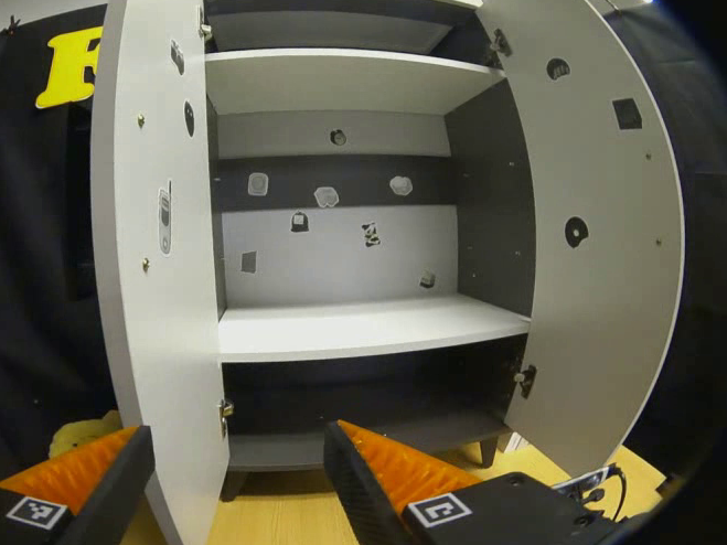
The scene depth at the surface at (x=201, y=441) is 11 in.
Relative to the camera, the surface at (x=190, y=85) sits at a depth of 11 in.
Comparing the surface at (x=125, y=418) and the surface at (x=70, y=344), the more distant object is the surface at (x=70, y=344).
Comparing the surface at (x=492, y=341) with the surface at (x=153, y=137), the object at greater depth is the surface at (x=492, y=341).
